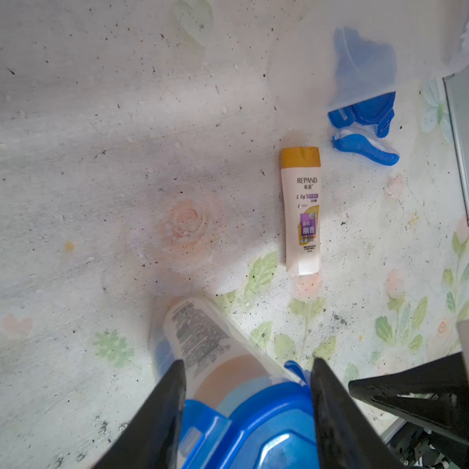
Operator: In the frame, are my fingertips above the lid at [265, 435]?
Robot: yes
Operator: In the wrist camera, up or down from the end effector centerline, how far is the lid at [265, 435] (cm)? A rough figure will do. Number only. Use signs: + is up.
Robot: -3
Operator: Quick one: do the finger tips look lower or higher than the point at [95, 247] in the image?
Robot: lower
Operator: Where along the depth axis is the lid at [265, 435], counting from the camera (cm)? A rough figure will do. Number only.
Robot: 11
